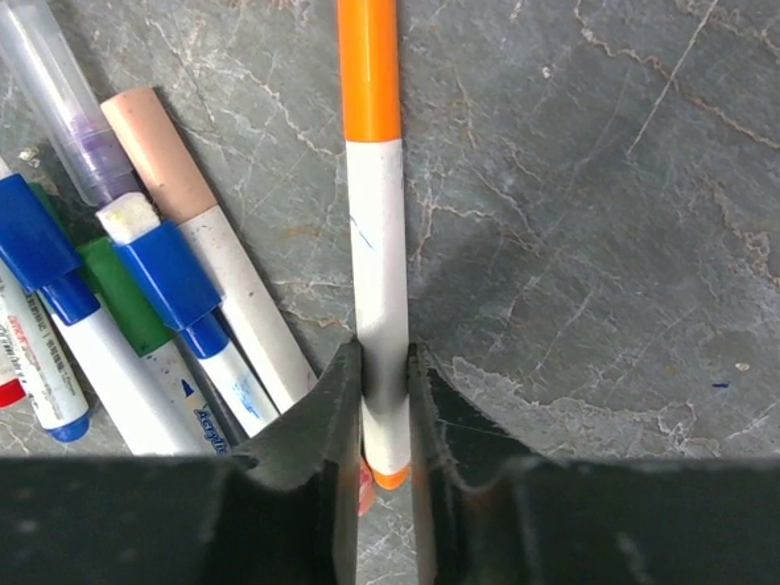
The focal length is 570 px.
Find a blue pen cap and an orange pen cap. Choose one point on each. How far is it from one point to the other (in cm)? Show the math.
Blue pen cap: at (5, 209), depth ~ 12.0 cm
Orange pen cap: at (366, 4), depth ~ 11.5 cm
Gap in the image plane ~ 8.7 cm
Depth gap = 12.0 - 11.5 = 0.5 cm
Straight-line distance = sqrt(gap in the image plane**2 + depth gap**2) = sqrt(8.7**2 + 0.5**2) = 8.7 cm
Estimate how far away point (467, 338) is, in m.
0.151
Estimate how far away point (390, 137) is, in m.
0.124
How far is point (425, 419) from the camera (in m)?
0.094
